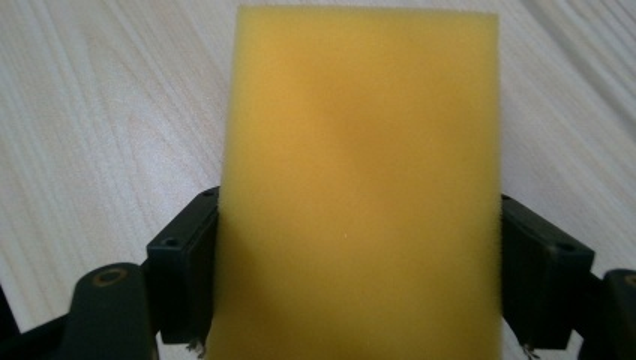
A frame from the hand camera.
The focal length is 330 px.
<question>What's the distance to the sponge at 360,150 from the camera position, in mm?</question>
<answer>76 mm.</answer>
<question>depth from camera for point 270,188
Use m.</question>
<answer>0.077 m.</answer>
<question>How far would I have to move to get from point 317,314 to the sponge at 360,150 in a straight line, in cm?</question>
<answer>3.9 cm.</answer>
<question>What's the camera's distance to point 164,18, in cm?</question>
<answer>13.2 cm.</answer>
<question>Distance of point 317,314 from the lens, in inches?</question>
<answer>2.9 in.</answer>
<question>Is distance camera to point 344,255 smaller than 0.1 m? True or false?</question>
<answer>True.</answer>
